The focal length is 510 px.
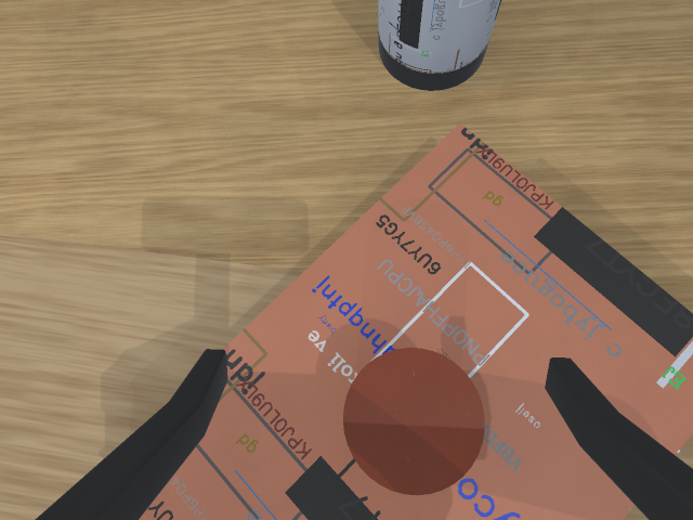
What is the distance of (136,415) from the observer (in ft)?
0.758

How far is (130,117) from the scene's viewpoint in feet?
0.905

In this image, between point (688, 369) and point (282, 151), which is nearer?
point (688, 369)

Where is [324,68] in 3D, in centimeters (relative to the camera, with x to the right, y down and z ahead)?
(-1.2, -10.4, 27.6)

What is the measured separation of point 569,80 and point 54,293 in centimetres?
28.1

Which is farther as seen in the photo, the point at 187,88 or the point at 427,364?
the point at 187,88

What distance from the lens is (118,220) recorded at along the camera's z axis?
260mm

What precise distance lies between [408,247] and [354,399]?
0.081 metres

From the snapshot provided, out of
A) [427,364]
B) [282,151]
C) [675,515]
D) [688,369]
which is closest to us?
[675,515]

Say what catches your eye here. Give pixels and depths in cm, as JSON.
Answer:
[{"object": "cylinder", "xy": [414, 421], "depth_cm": 14.5}, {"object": "book", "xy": [468, 302], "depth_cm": 20.3}]

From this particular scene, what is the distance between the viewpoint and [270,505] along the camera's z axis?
0.616 ft

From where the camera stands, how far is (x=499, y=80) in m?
0.267

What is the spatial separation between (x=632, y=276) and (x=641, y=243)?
4.8 centimetres

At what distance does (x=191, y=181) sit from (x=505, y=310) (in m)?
0.167

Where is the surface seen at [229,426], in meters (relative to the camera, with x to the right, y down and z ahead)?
(-0.045, 0.064, 0.196)

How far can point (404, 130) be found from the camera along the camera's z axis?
263mm

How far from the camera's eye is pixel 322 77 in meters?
0.275

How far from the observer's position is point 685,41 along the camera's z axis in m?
0.266
